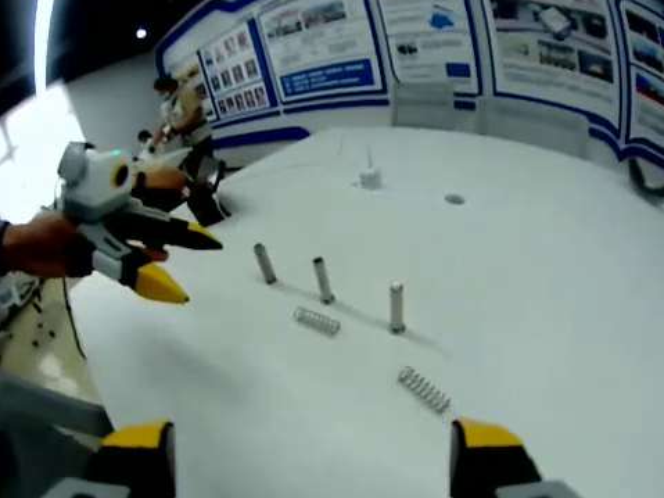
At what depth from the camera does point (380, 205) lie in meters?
0.512

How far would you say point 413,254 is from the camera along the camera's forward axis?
38.1cm

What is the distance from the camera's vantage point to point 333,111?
2.468m

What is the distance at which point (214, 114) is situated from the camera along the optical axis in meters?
3.370

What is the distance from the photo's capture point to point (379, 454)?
7.08 inches

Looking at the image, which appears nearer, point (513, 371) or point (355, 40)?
point (513, 371)

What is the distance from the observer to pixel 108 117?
120.08 inches

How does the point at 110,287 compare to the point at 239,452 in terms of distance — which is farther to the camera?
the point at 110,287

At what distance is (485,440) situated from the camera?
0.241 feet

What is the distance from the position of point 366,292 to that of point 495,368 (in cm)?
16.9

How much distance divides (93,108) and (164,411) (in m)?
4.736

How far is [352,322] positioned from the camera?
0.989ft

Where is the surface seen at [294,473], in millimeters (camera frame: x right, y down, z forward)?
(-27, 171, 174)

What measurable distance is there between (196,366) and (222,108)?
3728mm

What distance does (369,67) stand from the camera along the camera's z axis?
200.9 cm

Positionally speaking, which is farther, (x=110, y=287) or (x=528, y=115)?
(x=528, y=115)

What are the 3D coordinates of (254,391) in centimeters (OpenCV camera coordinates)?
(-7.3, 13.4, 24.5)

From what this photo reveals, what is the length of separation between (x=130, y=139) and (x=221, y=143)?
1.519 meters

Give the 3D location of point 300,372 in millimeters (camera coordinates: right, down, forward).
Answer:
(-30, 117, 258)

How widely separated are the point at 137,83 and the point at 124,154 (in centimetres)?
483.4

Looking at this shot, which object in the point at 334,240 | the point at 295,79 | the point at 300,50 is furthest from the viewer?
the point at 295,79

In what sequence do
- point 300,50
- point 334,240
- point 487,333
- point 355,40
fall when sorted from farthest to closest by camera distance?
1. point 300,50
2. point 355,40
3. point 334,240
4. point 487,333

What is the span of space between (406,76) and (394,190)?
6.093ft
